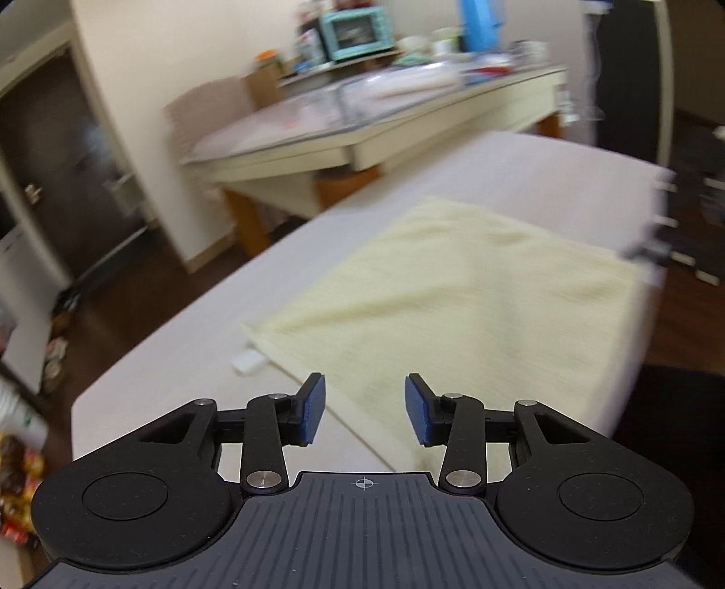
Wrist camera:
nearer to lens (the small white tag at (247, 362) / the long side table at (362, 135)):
The small white tag.
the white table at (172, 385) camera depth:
27.4 centimetres.
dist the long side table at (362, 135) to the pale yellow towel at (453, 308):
29.2 centimetres.
